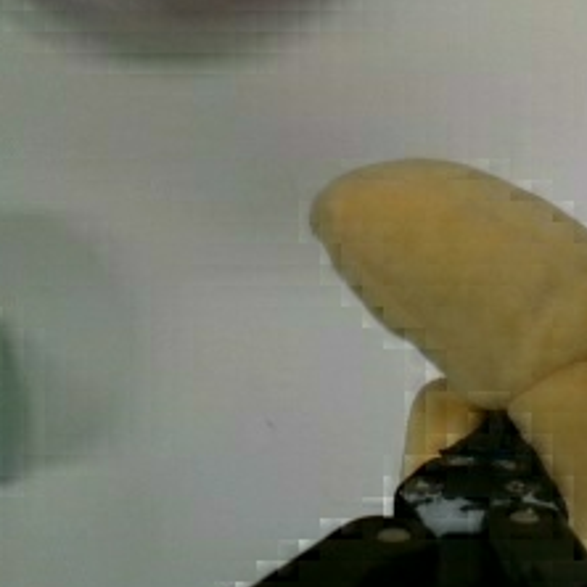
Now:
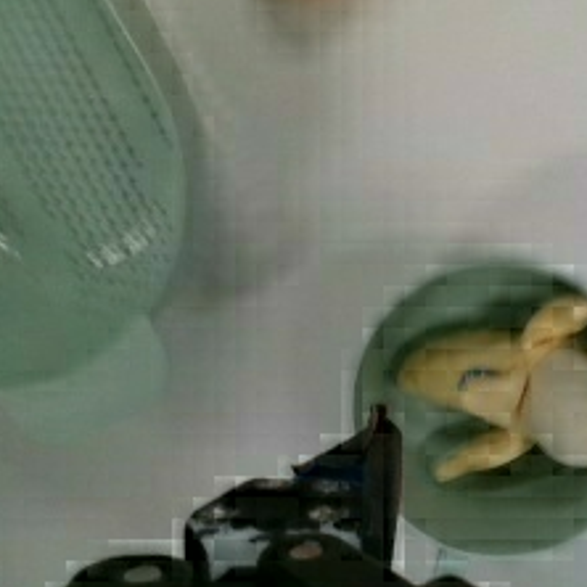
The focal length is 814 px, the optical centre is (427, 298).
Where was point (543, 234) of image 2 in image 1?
out of view
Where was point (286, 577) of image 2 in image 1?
on the gripper
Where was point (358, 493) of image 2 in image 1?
on the gripper
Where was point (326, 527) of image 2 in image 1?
on the gripper
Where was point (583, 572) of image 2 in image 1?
out of view
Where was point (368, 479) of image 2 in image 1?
on the gripper
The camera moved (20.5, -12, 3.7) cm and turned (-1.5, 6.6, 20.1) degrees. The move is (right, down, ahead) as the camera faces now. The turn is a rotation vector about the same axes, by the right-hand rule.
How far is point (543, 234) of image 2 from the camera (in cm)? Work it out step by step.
Same point in image 1: out of view, so can't triangulate
Depth by eye ≈ 35.5 cm
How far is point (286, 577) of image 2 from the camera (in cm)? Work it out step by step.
Same point in image 1: it moves with the camera, so can't triangulate
Depth by eye ≈ 9.7 cm
